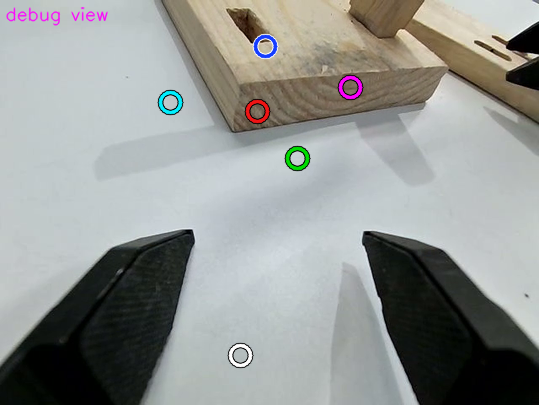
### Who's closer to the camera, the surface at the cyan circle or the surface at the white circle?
surface at the white circle

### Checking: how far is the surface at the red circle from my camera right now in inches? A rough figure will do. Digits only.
5

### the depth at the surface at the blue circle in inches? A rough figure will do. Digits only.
5

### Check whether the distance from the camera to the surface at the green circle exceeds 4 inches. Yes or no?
yes

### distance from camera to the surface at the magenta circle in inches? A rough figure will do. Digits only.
6

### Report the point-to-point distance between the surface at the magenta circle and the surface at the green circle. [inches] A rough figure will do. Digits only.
2

